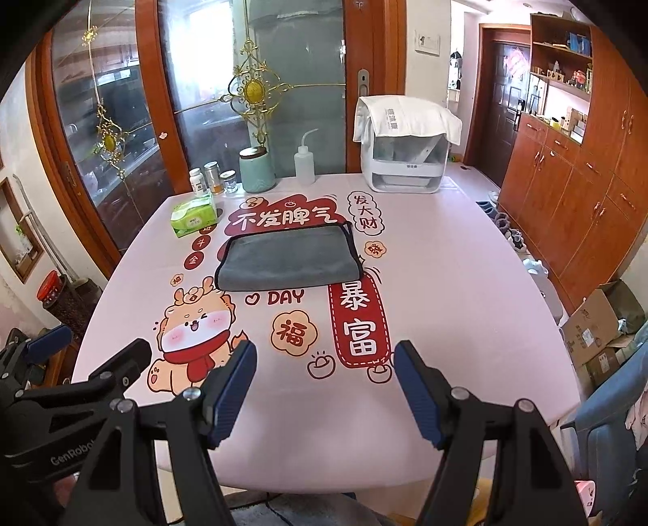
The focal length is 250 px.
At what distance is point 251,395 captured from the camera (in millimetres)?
348

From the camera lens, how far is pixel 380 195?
722mm

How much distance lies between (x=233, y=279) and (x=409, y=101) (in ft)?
2.16

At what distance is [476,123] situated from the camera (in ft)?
7.56

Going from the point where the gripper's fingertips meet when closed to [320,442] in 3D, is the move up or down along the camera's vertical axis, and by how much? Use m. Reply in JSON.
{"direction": "down", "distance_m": 0.198}

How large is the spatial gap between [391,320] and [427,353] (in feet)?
0.29

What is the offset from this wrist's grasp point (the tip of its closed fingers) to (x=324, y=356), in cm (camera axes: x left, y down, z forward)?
(0.2, 9.2, 26.4)

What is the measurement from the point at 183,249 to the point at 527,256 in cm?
227.8

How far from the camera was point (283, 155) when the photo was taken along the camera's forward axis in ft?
2.66

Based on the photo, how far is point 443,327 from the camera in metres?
0.41

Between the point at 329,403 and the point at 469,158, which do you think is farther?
the point at 469,158

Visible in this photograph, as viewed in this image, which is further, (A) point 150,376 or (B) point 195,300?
(B) point 195,300

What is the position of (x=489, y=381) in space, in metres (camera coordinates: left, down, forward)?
(-0.286, 0.179, 0.334)

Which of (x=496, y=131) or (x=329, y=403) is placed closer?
(x=329, y=403)

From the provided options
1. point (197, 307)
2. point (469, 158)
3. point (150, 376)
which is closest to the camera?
point (150, 376)

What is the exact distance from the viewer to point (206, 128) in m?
0.69

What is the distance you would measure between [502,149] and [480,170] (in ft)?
1.81

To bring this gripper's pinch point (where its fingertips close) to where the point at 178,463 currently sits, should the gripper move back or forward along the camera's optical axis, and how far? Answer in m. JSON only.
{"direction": "back", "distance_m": 0.080}

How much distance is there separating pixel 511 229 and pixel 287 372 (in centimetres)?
225.5

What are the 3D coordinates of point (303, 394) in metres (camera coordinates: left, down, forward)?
(0.032, 0.178, 0.349)

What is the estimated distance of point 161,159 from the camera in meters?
0.79

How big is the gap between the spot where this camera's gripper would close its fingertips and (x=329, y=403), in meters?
0.26

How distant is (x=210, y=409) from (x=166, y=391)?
38.8 centimetres

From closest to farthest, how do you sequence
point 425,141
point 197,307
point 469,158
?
point 197,307
point 425,141
point 469,158

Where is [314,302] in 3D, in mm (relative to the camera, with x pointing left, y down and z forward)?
(20, 46, 466)

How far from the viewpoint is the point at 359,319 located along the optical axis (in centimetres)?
43.8

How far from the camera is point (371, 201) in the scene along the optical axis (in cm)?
70.2
